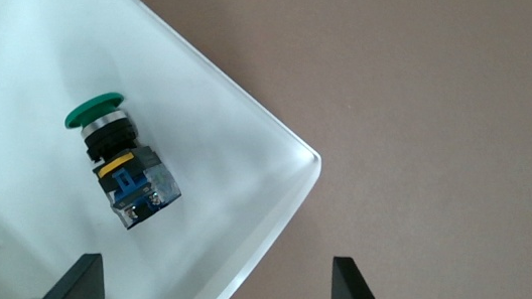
[request] from the fingertips, is the green-capped push button at (120, 161) under 4 cm away
(yes/no)
[reply] no
[request] Is the pulled-out shallow cream-white drawer at (256, 212) on the gripper's line, within 0.88 cm? (yes/no)
[reply] no
